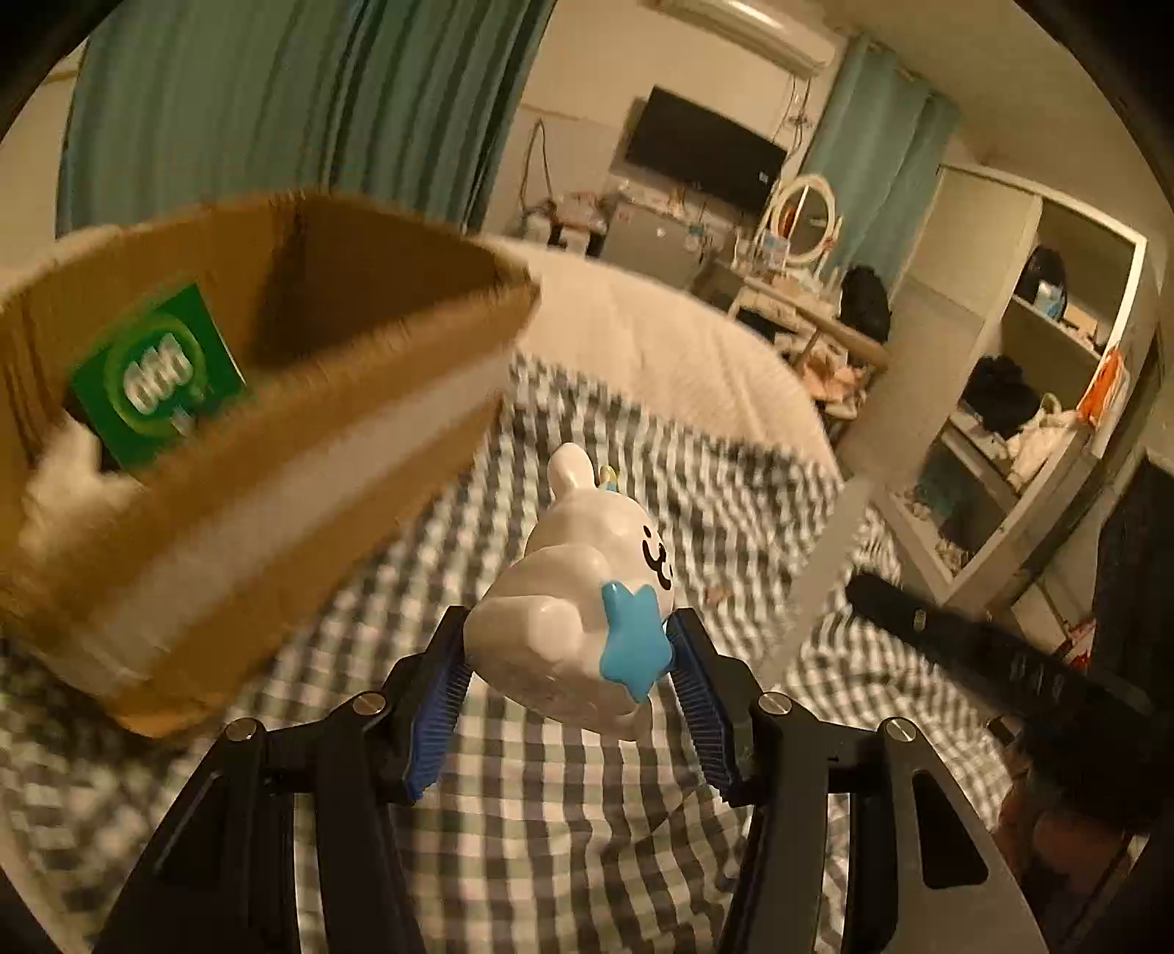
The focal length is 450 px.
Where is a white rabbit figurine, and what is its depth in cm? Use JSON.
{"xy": [569, 637], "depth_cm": 8.7}
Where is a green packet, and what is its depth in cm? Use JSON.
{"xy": [193, 376], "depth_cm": 17.0}
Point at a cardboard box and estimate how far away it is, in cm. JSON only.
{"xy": [368, 329], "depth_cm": 28.2}
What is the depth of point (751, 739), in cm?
6.7
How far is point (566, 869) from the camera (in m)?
0.144
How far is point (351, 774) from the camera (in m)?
0.055
